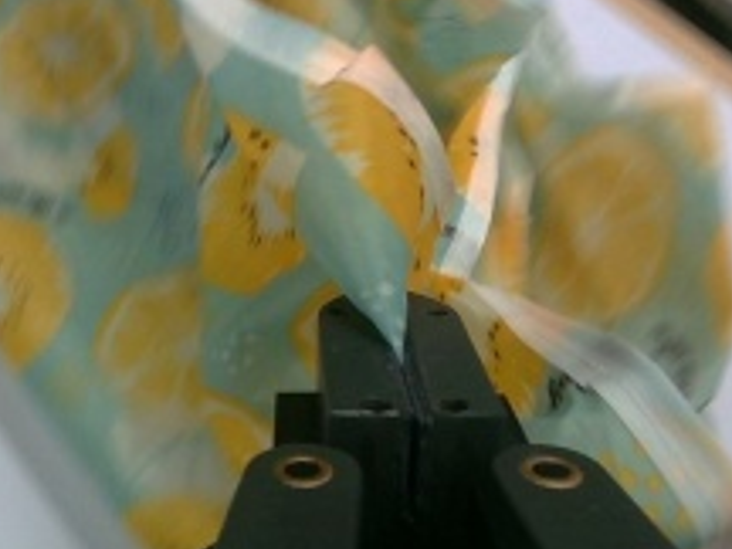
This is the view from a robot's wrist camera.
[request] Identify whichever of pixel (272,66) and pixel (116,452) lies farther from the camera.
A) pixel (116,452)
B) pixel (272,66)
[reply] A
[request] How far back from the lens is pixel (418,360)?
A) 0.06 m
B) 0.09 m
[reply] B
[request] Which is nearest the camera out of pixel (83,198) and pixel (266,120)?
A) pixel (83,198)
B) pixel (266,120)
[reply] B
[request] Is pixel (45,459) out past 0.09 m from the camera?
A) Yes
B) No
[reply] A
